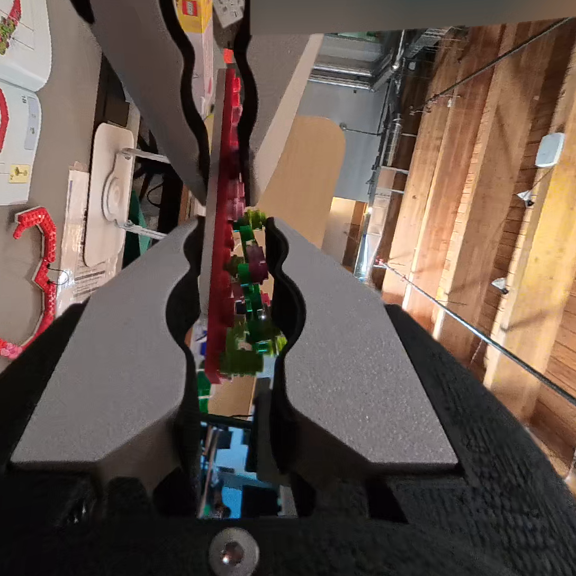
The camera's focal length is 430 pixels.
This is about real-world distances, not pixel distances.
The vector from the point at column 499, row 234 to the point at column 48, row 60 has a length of 4969mm.
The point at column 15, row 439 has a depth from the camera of 64mm.
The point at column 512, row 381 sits 3835mm from the camera.
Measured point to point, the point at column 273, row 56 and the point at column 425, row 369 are 88mm apart.
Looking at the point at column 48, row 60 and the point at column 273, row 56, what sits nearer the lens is the point at column 273, row 56.
